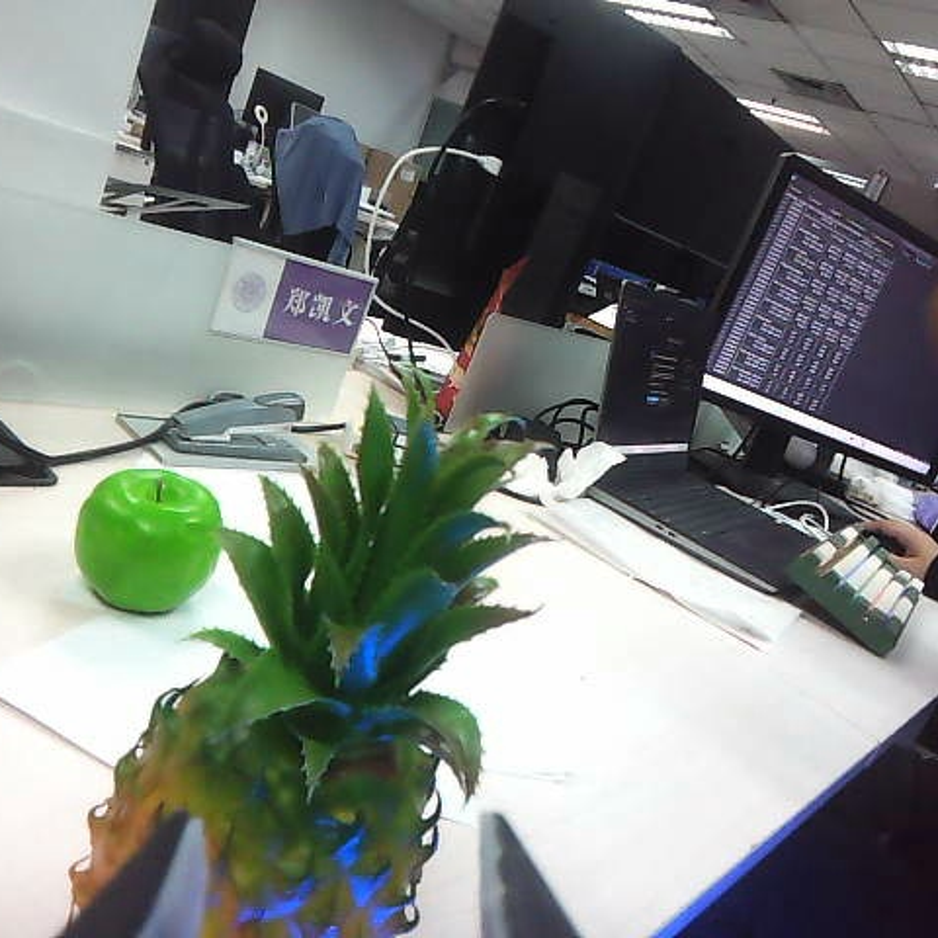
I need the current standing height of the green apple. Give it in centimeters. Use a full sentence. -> In this pose, the height of the green apple is 6.7 cm.
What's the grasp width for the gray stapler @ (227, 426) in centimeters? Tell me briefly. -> The width of the gray stapler @ (227, 426) is 5.5 cm.
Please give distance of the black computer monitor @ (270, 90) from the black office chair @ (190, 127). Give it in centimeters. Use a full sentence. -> The direct distance between the black computer monitor @ (270, 90) and the black office chair @ (190, 127) works out to 236.5 cm.
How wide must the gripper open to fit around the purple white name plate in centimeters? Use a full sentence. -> The estimated width of the purple white name plate is 8.1 cm.
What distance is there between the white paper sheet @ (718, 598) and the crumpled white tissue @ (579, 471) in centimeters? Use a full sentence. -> The Euclidean distance from the white paper sheet @ (718, 598) to the crumpled white tissue @ (579, 471) measures 21.8 cm.
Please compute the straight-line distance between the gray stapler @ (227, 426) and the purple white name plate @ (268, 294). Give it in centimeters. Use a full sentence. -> Taking depth into account, the gray stapler @ (227, 426) and the purple white name plate @ (268, 294) are 14.6 cm apart.
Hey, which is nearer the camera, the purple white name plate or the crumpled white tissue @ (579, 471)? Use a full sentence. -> Between the purple white name plate and the crumpled white tissue @ (579, 471), the one closer to the camera is the purple white name plate.
